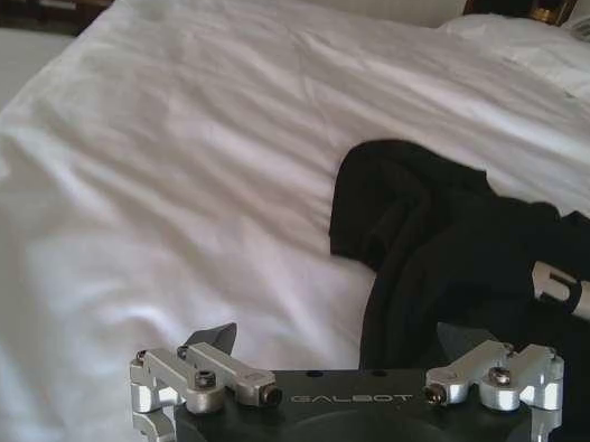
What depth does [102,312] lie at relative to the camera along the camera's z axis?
297 millimetres

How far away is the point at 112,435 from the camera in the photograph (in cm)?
23.5

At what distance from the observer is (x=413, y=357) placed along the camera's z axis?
28.5 centimetres

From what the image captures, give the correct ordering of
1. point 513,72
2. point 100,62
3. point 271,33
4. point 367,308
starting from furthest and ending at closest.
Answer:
1. point 513,72
2. point 271,33
3. point 100,62
4. point 367,308

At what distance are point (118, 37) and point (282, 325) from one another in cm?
74.7

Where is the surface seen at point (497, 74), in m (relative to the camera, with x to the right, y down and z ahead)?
(0.466, -0.337, 0.997)

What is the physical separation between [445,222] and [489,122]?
17.27 inches

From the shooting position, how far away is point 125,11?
3.386 feet

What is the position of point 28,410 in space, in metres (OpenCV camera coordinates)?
(-0.144, 0.103, 0.242)

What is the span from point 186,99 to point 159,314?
0.38 metres

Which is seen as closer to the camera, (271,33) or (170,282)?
(170,282)

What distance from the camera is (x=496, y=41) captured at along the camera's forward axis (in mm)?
1369

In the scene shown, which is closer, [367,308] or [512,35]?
[367,308]

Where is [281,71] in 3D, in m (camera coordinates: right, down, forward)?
(-0.023, -0.262, 0.777)

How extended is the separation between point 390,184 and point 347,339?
0.22 m

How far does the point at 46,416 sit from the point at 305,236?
230mm

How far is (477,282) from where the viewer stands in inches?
13.47

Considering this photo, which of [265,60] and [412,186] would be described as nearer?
[412,186]

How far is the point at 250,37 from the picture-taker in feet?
3.02

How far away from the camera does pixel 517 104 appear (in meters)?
0.80

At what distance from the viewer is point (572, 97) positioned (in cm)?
102.4

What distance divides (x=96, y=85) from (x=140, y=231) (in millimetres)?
342

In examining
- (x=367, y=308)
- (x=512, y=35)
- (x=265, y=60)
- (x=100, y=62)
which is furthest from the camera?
(x=512, y=35)
